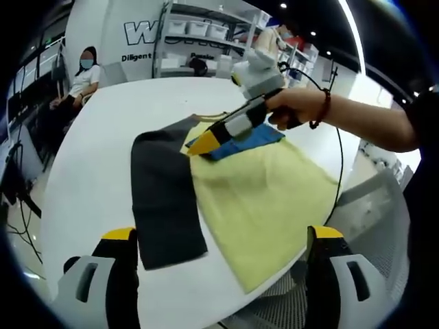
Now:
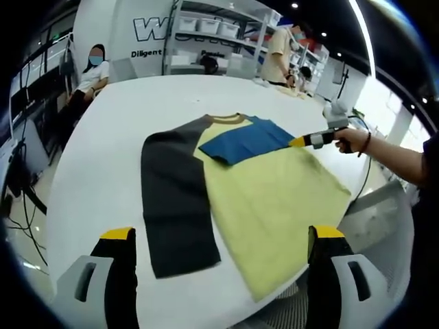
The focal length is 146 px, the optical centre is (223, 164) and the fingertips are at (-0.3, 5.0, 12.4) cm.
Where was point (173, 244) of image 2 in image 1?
[162, 236]
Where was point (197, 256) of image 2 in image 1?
[185, 248]
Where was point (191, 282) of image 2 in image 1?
[181, 273]
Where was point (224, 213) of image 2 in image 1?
[211, 205]
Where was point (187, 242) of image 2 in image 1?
[175, 233]
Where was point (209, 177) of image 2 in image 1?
[195, 172]
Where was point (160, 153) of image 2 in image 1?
[149, 151]
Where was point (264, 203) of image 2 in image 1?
[250, 195]
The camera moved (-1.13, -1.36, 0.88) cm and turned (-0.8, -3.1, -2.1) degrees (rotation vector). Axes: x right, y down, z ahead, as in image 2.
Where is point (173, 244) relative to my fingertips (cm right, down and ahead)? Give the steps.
Same point in image 1: (162, 236)
Lens distortion: too large to triangulate
Estimated depth ≈ 16.0 cm
Right of the camera ≈ -6.4 cm
Down from the camera ≈ 10.3 cm
From the fingertips = (right, down, depth) - fingertips = (-6.4, 10.3, 16.0) - (-0.3, 5.0, 12.4) = (-6.1, 5.3, 3.6) cm
Between the fingers? no
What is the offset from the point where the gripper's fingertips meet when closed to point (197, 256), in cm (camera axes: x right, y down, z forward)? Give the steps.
Same point in image 1: (185, 248)
Lens distortion: too large to triangulate
Estimated depth ≈ 15.6 cm
Right of the camera ≈ -3.2 cm
Down from the camera ≈ 11.7 cm
From the fingertips = (right, down, depth) - fingertips = (-3.2, 11.7, 15.6) - (-0.3, 5.0, 12.4) = (-2.9, 6.7, 3.2) cm
Between the fingers? no
